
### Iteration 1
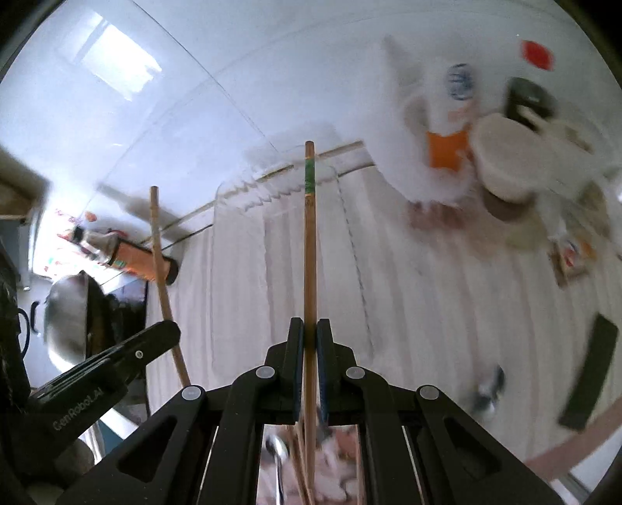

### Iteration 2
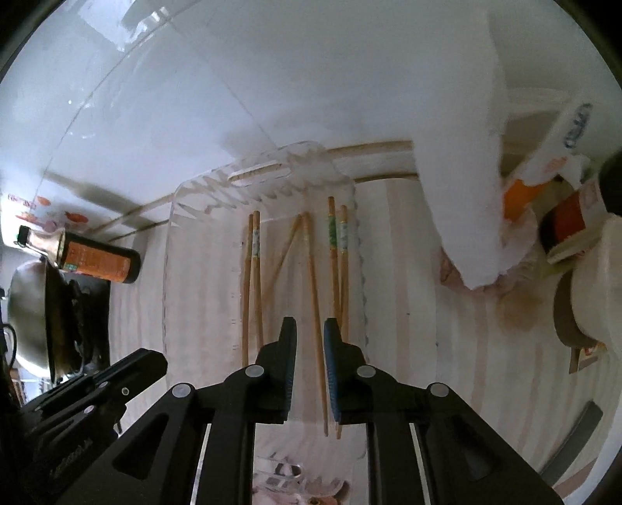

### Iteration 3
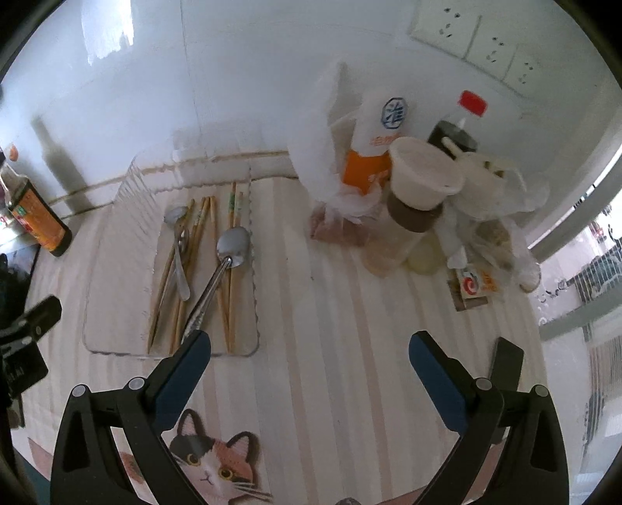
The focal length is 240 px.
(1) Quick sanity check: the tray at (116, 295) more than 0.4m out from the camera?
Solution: no
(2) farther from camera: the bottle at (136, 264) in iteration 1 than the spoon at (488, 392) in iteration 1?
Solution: yes
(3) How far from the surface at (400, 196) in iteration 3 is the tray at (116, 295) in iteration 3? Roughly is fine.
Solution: about 0.36m
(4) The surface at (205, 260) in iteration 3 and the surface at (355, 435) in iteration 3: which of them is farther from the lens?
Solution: the surface at (205, 260) in iteration 3
